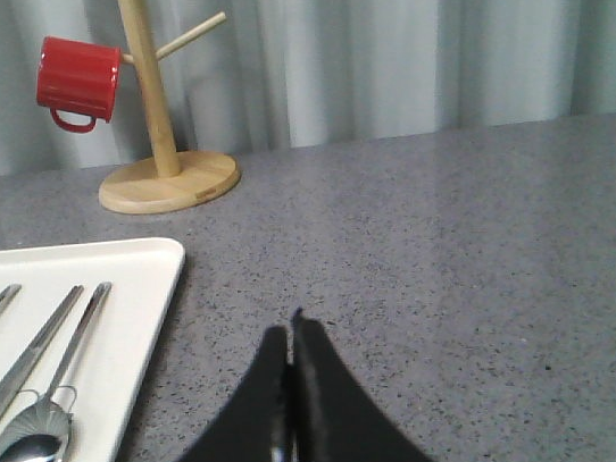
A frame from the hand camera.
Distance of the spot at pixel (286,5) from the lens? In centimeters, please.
59.7 cm, roughly.

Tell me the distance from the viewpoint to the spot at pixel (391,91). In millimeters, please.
It's roughly 654 mm from the lens.

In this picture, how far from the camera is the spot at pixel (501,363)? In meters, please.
Roughly 0.319 m.

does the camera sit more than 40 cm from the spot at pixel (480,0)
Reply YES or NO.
YES

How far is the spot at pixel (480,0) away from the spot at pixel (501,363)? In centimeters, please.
approx 44.6 cm

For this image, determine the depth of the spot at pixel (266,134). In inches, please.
The camera is 26.6 in from the spot at pixel (266,134).

